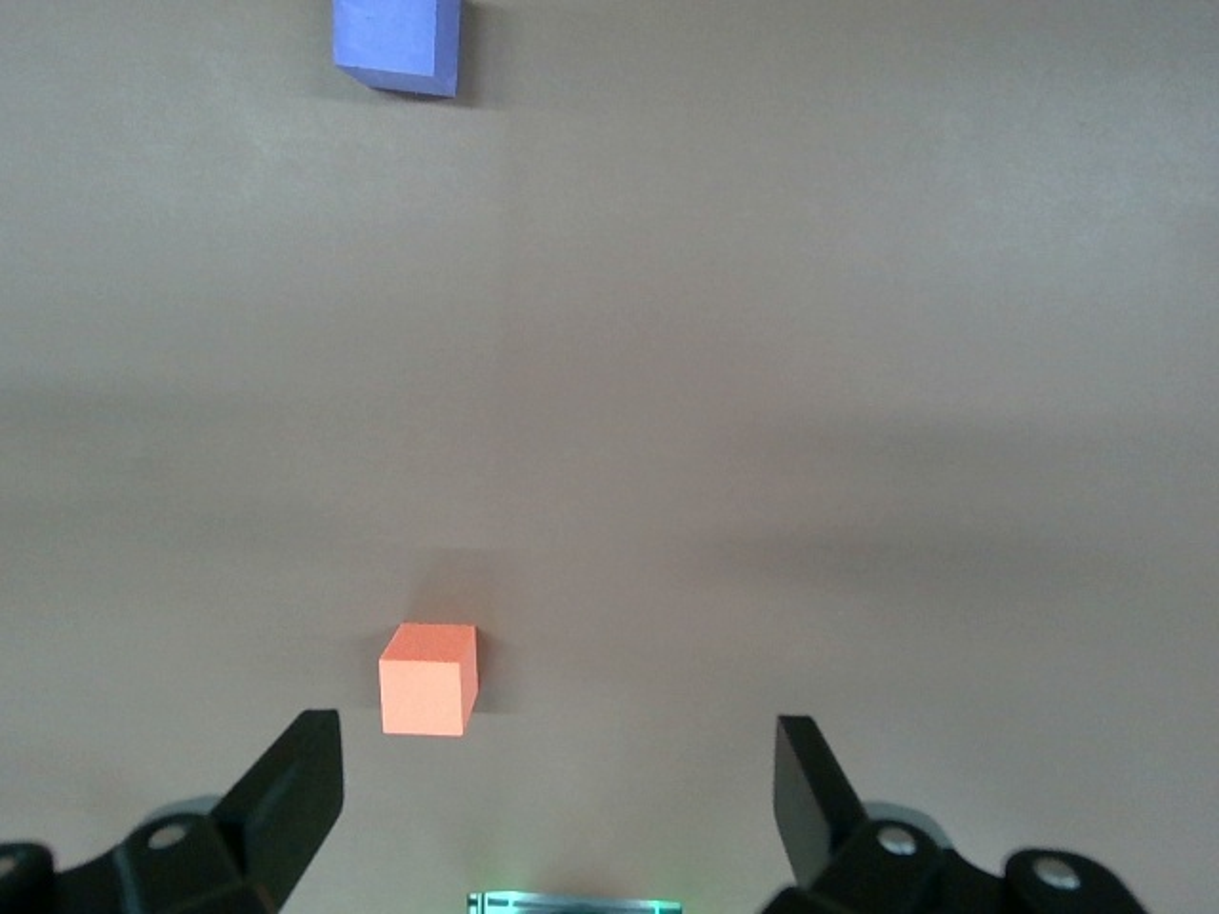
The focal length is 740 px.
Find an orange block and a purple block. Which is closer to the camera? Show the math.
Orange block: pixel (429, 678), depth ≈ 54.1 cm
Purple block: pixel (397, 39), depth ≈ 42.4 cm
Depths: 42.4 < 54.1
Answer: purple block
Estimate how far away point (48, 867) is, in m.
0.130
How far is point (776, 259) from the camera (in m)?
0.513
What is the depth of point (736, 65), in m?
0.480
